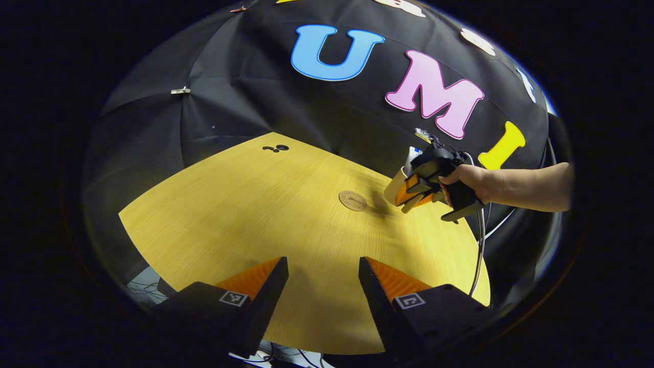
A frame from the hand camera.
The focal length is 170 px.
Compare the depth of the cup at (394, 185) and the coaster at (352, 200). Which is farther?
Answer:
coaster
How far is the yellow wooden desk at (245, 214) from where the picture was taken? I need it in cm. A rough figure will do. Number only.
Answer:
29
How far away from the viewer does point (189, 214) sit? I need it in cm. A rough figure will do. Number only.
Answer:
23
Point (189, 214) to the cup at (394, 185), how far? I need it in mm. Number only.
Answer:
476
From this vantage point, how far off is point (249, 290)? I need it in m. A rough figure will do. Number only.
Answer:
0.09
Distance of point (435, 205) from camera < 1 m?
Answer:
yes
